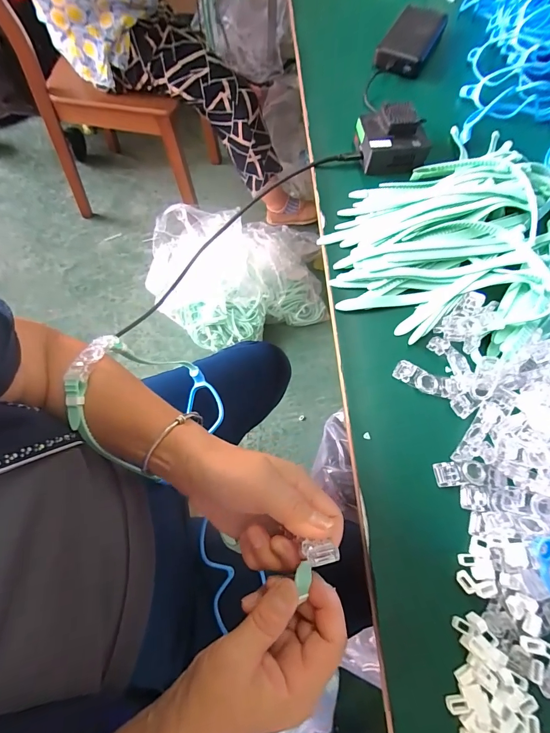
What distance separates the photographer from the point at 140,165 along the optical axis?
1.491m

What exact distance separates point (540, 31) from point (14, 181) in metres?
1.751

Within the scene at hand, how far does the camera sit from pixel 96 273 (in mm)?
1276

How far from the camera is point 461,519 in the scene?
289 millimetres

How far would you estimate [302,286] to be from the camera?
3.950 ft

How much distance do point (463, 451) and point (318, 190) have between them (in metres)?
0.347

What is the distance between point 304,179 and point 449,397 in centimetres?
127.1

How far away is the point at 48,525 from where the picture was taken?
243 mm

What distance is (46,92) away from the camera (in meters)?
1.013

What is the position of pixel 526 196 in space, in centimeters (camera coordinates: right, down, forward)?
(28.5, -19.2, 39.8)

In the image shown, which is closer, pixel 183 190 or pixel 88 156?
pixel 183 190

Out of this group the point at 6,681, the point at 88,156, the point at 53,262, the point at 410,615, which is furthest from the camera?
the point at 88,156

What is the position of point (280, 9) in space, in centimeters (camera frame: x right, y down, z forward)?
(2.2, -158.5, 155.9)

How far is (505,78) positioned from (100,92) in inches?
40.30

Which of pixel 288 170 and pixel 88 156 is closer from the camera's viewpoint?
pixel 288 170

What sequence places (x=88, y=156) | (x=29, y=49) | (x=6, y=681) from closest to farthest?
(x=6, y=681) < (x=29, y=49) < (x=88, y=156)

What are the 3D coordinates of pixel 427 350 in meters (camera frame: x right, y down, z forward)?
(0.150, -0.015, 0.346)

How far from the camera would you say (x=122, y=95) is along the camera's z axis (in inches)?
38.81

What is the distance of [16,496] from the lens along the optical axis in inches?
8.67

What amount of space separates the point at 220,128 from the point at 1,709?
1234 millimetres

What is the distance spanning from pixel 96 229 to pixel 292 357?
0.919m

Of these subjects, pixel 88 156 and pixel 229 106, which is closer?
pixel 229 106

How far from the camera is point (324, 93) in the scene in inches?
35.40
